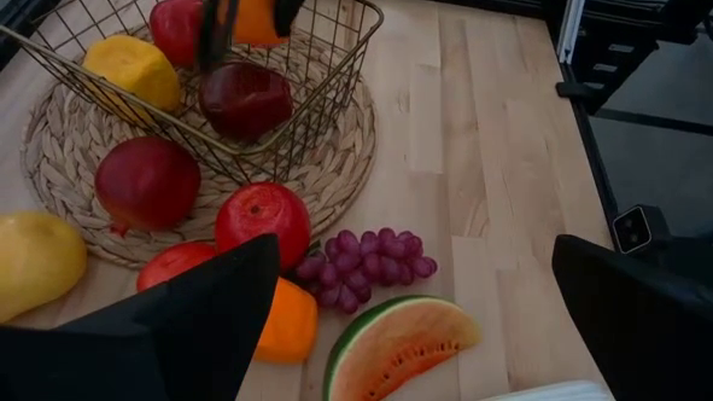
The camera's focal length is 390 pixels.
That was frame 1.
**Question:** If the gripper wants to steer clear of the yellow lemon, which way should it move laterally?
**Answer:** right

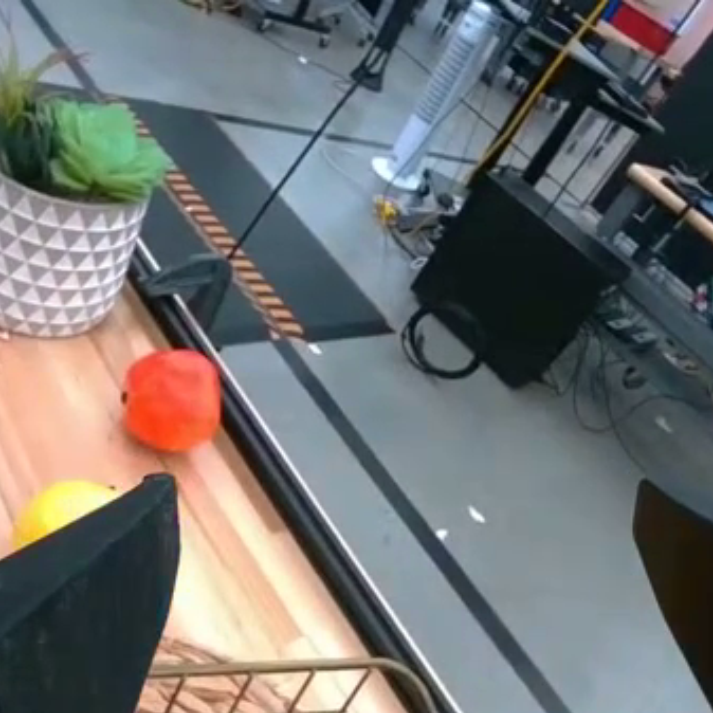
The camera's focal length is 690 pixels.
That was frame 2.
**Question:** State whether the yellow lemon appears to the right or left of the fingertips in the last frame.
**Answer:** left

